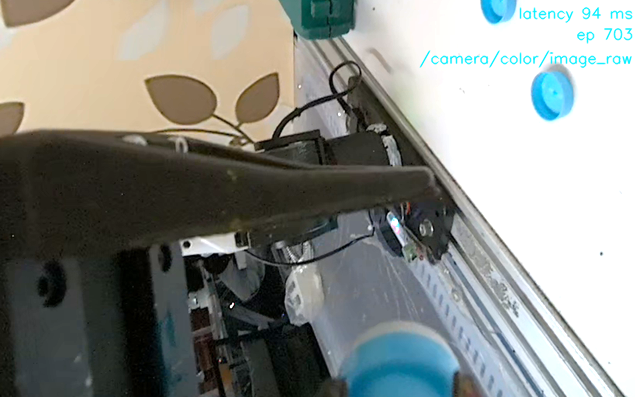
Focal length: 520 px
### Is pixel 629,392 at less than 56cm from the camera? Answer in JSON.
{"result": true}

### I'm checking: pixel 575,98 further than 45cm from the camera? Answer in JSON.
{"result": false}

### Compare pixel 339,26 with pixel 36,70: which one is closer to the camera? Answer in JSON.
{"result": "pixel 339,26"}

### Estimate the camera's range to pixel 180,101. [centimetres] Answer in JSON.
{"result_cm": 73.8}

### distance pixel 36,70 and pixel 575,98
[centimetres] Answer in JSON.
{"result_cm": 62.8}

